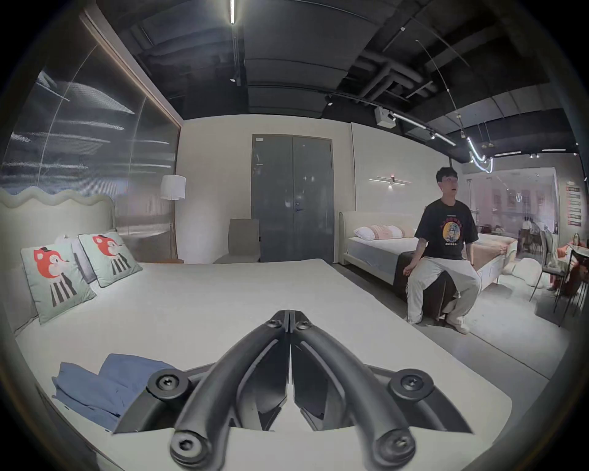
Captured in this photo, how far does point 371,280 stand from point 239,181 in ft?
8.363

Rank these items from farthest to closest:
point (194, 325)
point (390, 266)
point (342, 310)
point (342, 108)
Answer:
point (342, 108) → point (390, 266) → point (342, 310) → point (194, 325)

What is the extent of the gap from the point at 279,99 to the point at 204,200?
2094 millimetres

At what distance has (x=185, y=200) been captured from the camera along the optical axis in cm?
256.9

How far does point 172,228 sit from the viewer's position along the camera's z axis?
2438 mm

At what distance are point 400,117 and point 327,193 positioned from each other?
6.650 feet

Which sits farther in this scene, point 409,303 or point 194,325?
point 409,303

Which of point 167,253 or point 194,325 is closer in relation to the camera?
point 194,325

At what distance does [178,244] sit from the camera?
2.602 meters

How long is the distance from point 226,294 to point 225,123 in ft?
10.044

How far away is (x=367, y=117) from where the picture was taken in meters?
3.004

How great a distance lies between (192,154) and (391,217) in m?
3.900

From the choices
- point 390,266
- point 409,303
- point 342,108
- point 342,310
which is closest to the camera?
point 342,310

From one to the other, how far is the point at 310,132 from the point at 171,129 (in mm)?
2506

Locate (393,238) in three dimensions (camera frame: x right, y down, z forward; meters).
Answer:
(1.638, 0.032, 2.609)

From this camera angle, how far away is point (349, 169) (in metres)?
3.041

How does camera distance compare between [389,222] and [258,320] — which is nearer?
[258,320]

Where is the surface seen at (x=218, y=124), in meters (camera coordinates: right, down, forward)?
(-1.376, -2.023, 2.532)

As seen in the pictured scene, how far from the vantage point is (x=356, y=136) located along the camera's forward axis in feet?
9.782

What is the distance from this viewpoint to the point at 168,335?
15.64 inches

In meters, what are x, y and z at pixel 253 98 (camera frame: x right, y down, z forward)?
(-0.666, -2.234, 2.208)

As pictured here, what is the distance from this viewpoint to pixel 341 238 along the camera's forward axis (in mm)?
3048

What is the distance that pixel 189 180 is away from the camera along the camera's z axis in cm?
255.1
